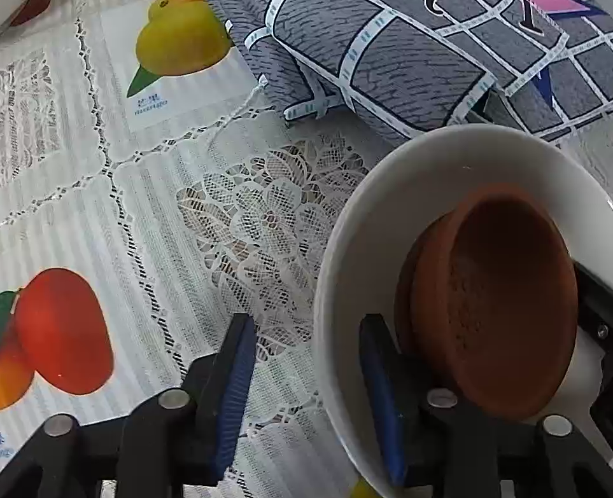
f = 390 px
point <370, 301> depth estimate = 110mm
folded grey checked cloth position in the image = <409, 19>
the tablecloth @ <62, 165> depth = 150mm
